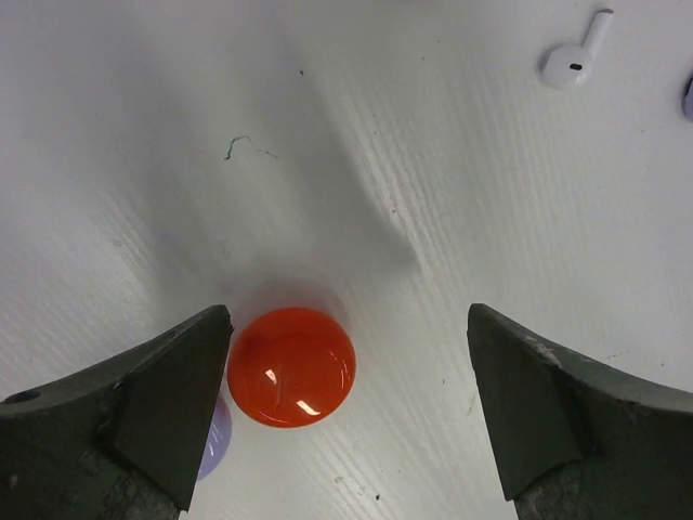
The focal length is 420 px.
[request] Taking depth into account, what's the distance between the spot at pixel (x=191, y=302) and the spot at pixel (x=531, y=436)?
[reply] 4.7 inches
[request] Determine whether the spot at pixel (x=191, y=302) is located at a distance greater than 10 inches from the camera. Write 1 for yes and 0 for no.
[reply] 0
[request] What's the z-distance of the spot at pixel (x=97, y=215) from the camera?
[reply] 5.5 inches
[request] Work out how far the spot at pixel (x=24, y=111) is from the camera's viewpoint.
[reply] 5.0 inches
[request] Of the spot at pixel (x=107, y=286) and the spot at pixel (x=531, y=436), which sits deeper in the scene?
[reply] The spot at pixel (x=107, y=286)
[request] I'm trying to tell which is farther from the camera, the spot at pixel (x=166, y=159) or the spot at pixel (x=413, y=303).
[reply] The spot at pixel (x=413, y=303)
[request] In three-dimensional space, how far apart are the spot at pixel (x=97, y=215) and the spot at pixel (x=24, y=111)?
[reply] 1.4 inches
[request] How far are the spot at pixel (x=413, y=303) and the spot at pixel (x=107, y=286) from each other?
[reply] 4.6 inches
